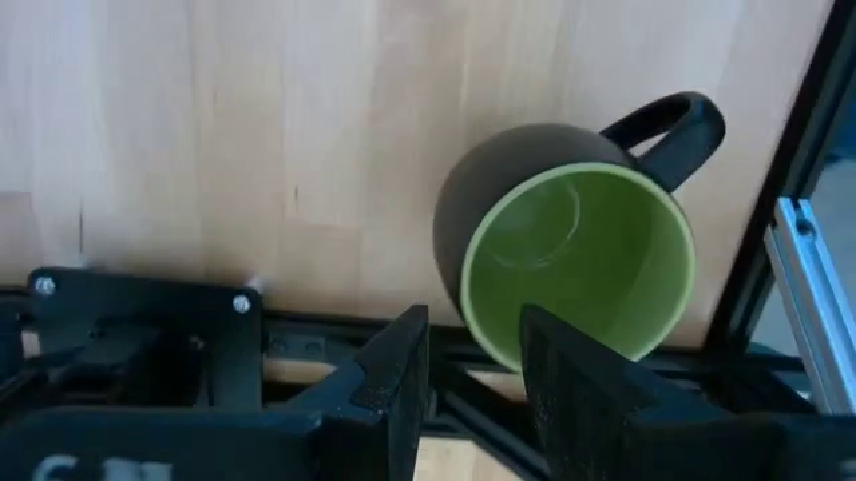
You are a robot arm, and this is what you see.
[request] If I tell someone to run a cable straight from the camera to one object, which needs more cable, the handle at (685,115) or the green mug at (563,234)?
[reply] the green mug
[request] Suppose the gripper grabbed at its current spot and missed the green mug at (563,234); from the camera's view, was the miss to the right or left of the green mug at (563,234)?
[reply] left
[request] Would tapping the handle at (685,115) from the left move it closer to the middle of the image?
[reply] no
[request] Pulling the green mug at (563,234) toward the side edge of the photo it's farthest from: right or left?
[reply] left
